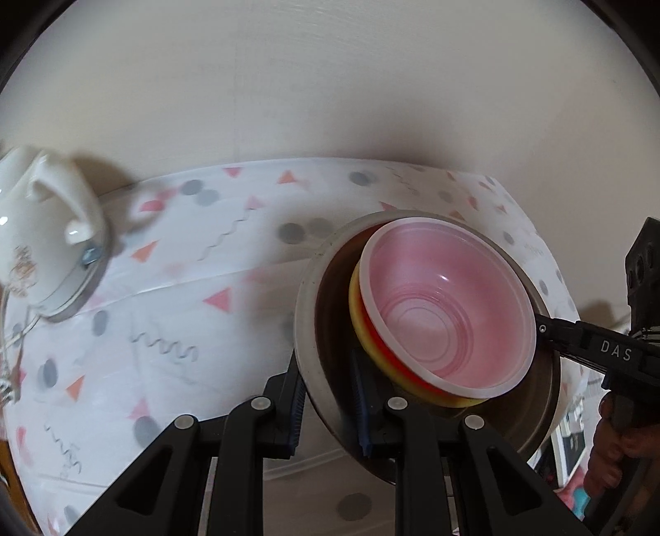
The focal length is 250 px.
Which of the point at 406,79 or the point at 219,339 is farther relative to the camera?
the point at 406,79

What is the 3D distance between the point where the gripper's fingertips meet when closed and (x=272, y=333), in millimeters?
93

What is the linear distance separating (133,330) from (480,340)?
0.919ft

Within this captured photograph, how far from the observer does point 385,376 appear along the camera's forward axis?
0.094 metres

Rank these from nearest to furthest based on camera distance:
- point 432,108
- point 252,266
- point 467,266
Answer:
1. point 467,266
2. point 252,266
3. point 432,108

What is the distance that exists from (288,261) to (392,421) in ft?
0.652

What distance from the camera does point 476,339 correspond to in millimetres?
144

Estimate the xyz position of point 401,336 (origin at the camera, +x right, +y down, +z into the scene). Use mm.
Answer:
(45, 30, 147)

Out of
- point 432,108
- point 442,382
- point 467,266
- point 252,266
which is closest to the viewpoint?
point 442,382

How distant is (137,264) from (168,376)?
0.122 meters

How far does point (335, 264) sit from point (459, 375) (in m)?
0.100

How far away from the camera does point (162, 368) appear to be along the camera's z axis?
0.571 feet

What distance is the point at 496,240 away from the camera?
348mm

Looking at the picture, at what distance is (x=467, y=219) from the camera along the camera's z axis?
1.159 ft

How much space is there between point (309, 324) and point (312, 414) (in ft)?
0.390

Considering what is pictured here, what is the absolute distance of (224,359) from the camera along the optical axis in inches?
7.55

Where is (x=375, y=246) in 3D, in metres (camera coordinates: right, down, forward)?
(0.024, -0.020, 0.124)

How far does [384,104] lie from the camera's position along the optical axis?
29.5 centimetres

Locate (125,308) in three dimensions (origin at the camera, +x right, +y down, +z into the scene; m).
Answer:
(-0.193, 0.020, 0.186)

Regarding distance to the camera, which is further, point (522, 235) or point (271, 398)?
point (522, 235)

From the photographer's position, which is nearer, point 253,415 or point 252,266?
point 253,415

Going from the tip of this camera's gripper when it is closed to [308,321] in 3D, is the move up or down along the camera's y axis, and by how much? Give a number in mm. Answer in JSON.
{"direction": "up", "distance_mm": 20}

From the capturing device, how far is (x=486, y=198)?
0.407 meters

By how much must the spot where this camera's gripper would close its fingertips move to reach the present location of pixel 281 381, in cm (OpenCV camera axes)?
(-1.7, 0.2, -3.8)

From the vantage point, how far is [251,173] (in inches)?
11.75

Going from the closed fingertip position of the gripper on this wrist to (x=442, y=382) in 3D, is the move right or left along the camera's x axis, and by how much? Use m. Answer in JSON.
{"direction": "right", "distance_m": 0.048}

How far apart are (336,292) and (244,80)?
27.0 centimetres
